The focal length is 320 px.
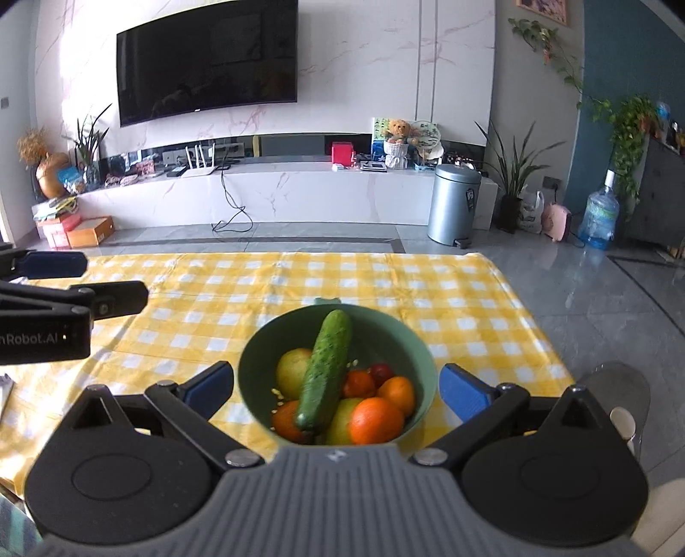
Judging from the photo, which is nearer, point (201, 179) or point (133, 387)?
point (133, 387)

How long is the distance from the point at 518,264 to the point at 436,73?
1.220 m

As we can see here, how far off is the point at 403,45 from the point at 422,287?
66.78 inches

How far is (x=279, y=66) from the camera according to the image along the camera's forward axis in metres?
1.459

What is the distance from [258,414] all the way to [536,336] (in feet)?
1.427

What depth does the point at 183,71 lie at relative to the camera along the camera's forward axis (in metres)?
1.421

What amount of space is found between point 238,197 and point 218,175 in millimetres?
177

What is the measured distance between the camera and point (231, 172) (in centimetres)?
168.8

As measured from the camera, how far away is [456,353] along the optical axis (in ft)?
1.391

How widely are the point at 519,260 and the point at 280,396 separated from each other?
163.0cm

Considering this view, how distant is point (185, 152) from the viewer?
1.796 metres

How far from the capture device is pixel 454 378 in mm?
115

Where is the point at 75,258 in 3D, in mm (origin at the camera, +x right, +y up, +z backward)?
(-172, 20, -159)

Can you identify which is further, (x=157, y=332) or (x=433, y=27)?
(x=433, y=27)

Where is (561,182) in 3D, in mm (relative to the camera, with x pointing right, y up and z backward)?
(1681, 797, -1881)

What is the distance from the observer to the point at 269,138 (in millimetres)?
1818

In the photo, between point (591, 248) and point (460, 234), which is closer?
point (460, 234)

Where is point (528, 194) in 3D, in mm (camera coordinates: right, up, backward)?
(1250, 615, -1764)

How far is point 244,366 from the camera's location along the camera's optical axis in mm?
307

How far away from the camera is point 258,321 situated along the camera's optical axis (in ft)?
1.569

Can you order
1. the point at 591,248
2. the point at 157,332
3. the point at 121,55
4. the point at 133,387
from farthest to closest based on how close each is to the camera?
the point at 591,248 → the point at 121,55 → the point at 157,332 → the point at 133,387

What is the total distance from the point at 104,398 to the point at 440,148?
200.8 centimetres

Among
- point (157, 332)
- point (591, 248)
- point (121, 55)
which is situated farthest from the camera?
point (591, 248)
